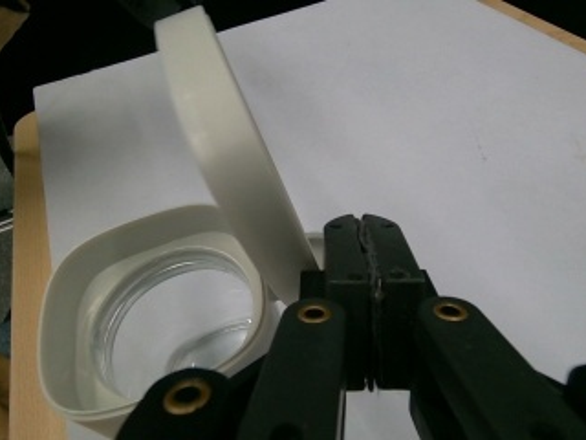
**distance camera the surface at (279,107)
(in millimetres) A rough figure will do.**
About 369 millimeters

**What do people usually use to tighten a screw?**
A screwdriver

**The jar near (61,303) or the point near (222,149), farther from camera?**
The jar

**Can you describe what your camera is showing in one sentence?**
My dark gripper is in front of an off-white container with a round opening and a raised off-white piece beside it, all over a sheet of white paper.

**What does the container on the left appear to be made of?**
It appears to be made of plastic.

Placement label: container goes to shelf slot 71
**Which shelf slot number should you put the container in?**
The container should go in shelf slot 71.

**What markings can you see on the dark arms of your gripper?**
They have round, brass-coloured rings on them.

